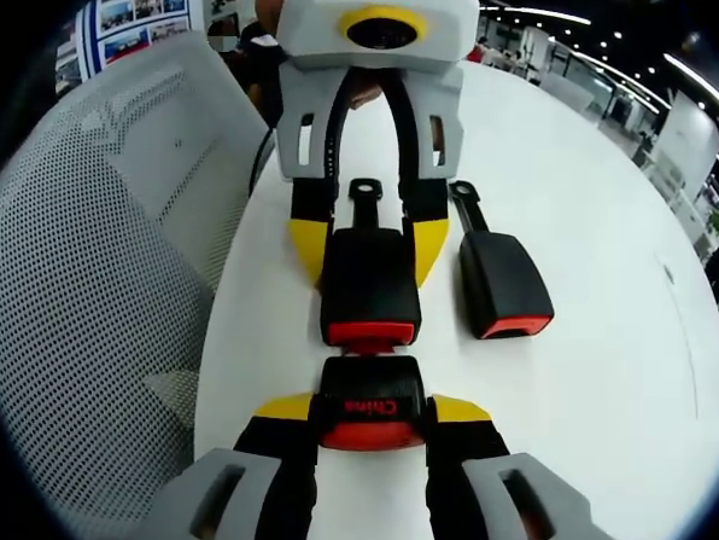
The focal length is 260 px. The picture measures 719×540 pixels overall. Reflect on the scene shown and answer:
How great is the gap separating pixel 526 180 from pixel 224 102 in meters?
0.371

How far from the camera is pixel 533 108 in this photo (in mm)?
521

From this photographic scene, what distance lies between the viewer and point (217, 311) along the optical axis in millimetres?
157

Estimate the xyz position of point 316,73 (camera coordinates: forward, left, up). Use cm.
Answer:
(9.8, 2.1, 9.7)

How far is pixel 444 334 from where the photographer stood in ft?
0.498

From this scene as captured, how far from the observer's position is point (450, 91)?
106mm

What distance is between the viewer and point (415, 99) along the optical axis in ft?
0.358

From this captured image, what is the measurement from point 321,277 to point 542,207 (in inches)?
10.02

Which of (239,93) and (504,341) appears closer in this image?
(504,341)

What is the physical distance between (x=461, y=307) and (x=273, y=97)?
173mm

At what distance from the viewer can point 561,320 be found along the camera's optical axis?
0.505ft

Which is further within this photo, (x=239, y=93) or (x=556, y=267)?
(x=239, y=93)

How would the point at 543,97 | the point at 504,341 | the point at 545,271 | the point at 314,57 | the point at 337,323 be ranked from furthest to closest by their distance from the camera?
1. the point at 543,97
2. the point at 545,271
3. the point at 504,341
4. the point at 337,323
5. the point at 314,57

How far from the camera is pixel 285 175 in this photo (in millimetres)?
128

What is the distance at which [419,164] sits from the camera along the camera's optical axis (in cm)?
12.9

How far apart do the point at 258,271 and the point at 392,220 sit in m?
0.113

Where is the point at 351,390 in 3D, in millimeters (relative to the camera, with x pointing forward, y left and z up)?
(108, 4, -55)

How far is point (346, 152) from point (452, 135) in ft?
0.566

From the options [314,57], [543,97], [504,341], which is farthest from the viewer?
[543,97]

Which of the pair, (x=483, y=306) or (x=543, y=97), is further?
(x=543, y=97)

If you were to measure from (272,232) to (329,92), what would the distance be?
123 mm

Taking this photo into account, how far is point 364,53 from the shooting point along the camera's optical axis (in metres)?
0.081

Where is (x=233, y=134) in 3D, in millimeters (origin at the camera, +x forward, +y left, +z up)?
(229, 139, 149)
